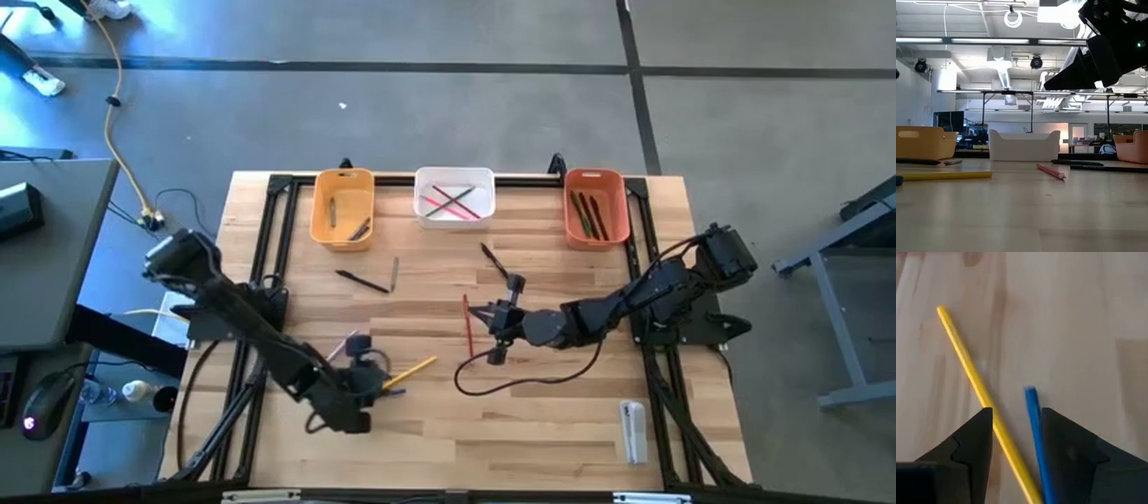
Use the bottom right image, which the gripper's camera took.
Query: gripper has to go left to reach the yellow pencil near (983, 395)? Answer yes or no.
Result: Yes
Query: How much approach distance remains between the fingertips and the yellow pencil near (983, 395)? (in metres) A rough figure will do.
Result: ~0.05m
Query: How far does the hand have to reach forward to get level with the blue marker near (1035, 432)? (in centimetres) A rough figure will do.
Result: ~3cm
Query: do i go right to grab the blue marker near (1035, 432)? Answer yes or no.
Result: Yes
